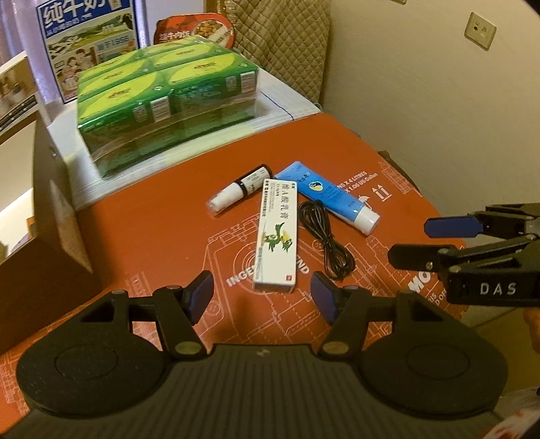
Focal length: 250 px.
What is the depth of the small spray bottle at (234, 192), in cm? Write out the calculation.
Actual span ≈ 8.9 cm
Opposite edges: (208, 209), (270, 169)
Span in the image = √((270 - 208)² + (209 - 169)²) = 74 px
Distance = focal length × actual span / span in the image = 250 × 8.9 / 74 = 30.1 cm
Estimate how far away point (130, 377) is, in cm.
4.4
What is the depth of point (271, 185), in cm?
28.7
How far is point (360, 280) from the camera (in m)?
0.253
